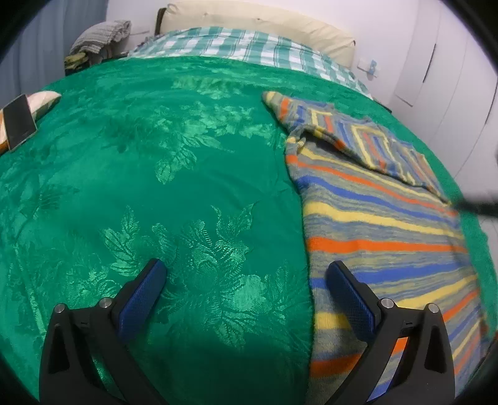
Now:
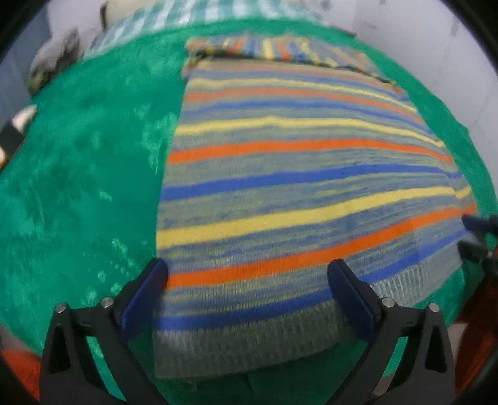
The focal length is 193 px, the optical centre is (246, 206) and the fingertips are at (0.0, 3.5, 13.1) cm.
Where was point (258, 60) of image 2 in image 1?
[360, 166]
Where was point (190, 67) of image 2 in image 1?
[298, 159]
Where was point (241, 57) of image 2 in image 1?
[344, 156]
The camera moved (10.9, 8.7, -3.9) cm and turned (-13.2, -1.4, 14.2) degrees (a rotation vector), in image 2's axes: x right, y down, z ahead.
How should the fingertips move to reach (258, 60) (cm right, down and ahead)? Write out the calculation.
In image 1: (360, 166)
Lens distortion: too large to triangulate
Estimated depth: about 21.4 cm
Right of the camera: about 1.6 cm
Down from the camera: about -20.6 cm
Offset = (right, down, depth) - fingertips = (1.6, -20.6, 21.4) - (0.0, 3.5, 13.1) = (1.6, -24.1, 8.3) cm
Is that point where the fingertips would close? no
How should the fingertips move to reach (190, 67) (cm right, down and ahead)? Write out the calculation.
In image 1: (298, 159)
Lens distortion: too large to triangulate
Estimated depth: about 19.2 cm
Right of the camera: about -7.3 cm
Down from the camera: about -17.9 cm
Offset = (right, down, depth) - fingertips = (-7.3, -17.9, 19.2) - (0.0, 3.5, 13.1) = (-7.3, -21.4, 6.1) cm
Is that point where the fingertips would close? no
